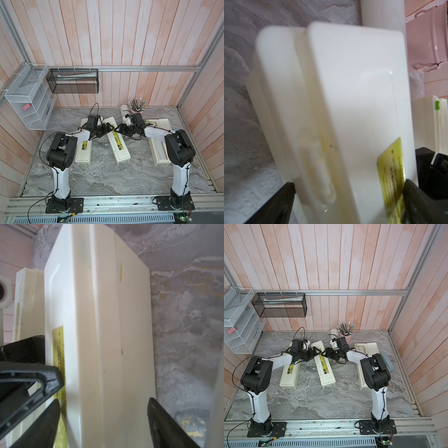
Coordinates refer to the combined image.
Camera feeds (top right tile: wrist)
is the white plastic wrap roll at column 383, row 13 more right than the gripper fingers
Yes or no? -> Yes.
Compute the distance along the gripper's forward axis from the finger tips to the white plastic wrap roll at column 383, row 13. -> 17.2 centimeters.
